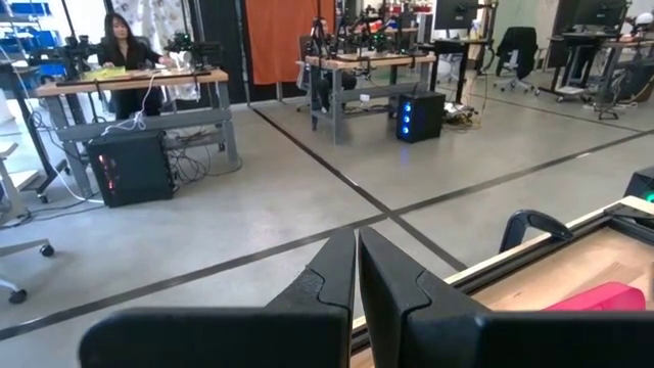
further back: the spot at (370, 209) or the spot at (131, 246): the spot at (370, 209)
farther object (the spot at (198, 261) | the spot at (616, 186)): the spot at (616, 186)
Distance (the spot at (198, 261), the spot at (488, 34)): 5.04 m
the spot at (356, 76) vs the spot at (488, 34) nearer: the spot at (356, 76)
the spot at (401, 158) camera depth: 3.46 m
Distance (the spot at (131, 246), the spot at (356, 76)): 2.96 m
